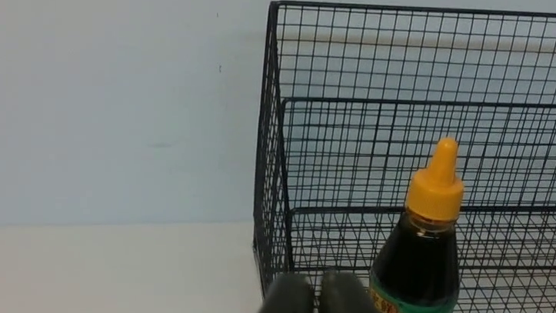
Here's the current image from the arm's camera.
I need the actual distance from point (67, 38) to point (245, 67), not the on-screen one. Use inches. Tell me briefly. Just about 5.9 inches.
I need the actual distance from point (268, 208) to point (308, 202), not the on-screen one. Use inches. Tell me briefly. Just about 5.0 inches.
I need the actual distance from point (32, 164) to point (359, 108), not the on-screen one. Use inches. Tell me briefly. Just about 11.8 inches.
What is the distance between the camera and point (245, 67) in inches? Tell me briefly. Maybe 24.1 inches.
